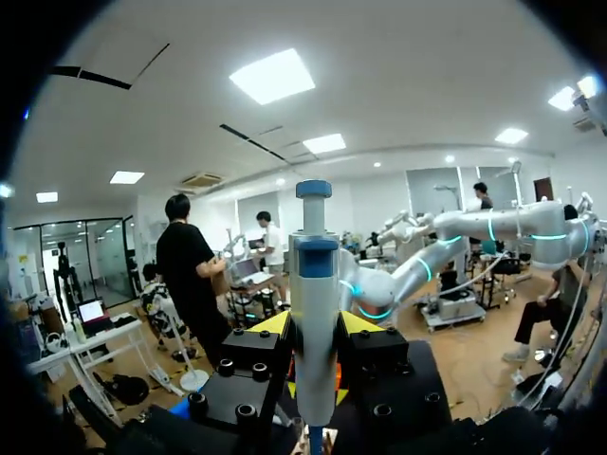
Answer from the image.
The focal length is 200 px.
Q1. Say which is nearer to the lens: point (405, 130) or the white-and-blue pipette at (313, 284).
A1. The white-and-blue pipette at (313, 284)

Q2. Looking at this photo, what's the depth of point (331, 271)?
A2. 10 centimeters

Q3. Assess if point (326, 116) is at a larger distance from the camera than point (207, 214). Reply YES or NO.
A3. NO

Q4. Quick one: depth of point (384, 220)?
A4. 500 centimeters

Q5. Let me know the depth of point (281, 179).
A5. 465 centimeters

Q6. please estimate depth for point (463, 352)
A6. 126 centimeters

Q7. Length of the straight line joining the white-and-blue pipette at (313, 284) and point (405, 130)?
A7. 341 centimeters

